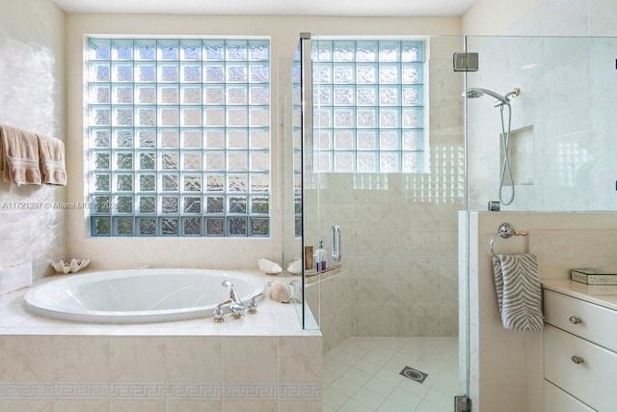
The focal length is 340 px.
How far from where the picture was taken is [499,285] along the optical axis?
5.48 ft

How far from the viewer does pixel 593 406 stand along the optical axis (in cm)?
137

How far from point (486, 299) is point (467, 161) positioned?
71cm

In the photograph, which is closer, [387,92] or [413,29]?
[387,92]

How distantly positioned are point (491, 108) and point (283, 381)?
170 centimetres

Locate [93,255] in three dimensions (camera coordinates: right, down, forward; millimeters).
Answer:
(-1789, 410, 2855)

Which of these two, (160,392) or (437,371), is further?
(437,371)

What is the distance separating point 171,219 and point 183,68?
132 centimetres

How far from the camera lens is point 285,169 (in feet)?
8.52

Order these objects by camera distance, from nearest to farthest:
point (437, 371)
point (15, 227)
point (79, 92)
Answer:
point (437, 371) → point (15, 227) → point (79, 92)

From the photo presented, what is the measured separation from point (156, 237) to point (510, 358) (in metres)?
2.62

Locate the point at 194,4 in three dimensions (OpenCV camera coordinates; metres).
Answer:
(-0.90, -1.59, 2.70)

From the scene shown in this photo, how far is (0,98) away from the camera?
220 centimetres

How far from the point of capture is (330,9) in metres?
2.77

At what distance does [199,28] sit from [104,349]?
2.51 meters

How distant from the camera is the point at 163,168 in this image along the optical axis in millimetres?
2969

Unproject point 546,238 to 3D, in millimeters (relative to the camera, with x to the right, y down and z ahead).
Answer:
(1189, 164, 1713)

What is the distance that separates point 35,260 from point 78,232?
0.41m

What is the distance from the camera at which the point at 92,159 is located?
2.94m

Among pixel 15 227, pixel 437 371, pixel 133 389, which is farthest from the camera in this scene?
pixel 15 227

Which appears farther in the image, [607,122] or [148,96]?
[148,96]

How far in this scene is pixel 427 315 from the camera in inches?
73.4

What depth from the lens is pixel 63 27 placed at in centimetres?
282
